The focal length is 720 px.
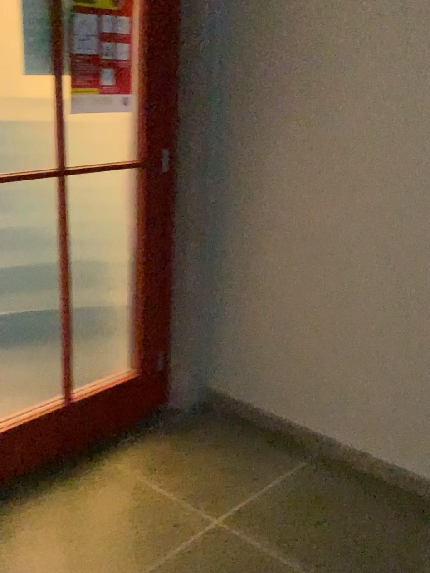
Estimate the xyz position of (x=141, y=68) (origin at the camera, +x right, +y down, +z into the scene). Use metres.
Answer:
(-0.27, -0.80, 2.72)

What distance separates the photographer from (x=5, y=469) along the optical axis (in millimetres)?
2608

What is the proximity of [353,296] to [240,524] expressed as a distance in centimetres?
93

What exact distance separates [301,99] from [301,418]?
127cm

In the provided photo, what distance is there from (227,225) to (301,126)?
0.54 m

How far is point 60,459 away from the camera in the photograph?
9.10ft

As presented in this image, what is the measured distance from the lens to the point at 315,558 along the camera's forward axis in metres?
2.29

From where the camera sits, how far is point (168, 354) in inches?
128

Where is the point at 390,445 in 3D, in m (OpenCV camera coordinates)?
(0.67, 0.61, 2.73)

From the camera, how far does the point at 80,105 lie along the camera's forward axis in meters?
2.54

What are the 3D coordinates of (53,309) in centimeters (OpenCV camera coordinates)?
(-58, 9, 262)

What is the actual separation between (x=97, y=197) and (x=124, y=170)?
0.30 meters

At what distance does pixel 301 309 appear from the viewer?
287 cm

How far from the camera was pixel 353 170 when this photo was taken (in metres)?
2.61

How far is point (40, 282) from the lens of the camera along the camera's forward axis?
8.39ft

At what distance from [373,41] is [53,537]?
1.95 meters

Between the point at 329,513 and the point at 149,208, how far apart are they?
138 centimetres

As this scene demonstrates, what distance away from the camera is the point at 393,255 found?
2571 mm
